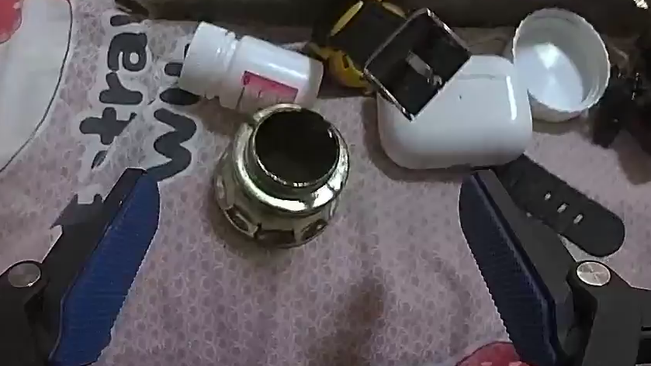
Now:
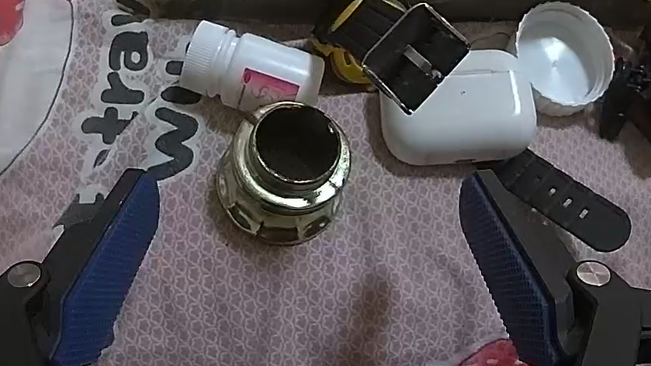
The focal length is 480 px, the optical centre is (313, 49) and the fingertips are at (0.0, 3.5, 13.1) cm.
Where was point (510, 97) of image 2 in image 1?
[506, 102]
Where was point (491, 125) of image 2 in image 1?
[488, 130]
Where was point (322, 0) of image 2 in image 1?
[320, 3]
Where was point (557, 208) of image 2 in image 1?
[552, 213]
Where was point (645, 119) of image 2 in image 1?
[640, 125]
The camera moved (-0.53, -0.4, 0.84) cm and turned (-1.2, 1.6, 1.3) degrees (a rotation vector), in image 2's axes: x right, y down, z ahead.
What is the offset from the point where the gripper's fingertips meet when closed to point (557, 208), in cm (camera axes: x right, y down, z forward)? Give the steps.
Same point in image 1: (552, 213)
Lens distortion: too large to triangulate
Depth ≈ 15.1 cm
Right of the camera ≈ 8.8 cm
Down from the camera ≈ 5.8 cm
From the fingertips = (right, down, depth) - fingertips = (8.8, 5.8, 15.1) - (0.0, 3.5, 13.1) = (8.8, 2.3, 2.0) cm
Between the fingers? no
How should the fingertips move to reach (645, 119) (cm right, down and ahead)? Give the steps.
Same point in image 1: (640, 125)
Lens distortion: too large to triangulate
Depth ≈ 17.5 cm
Right of the camera ≈ 14.8 cm
Down from the camera ≈ 3.1 cm
From the fingertips = (right, down, depth) - fingertips = (14.8, 3.1, 17.5) - (0.0, 3.5, 13.1) = (14.8, -0.4, 4.4) cm
Between the fingers? no
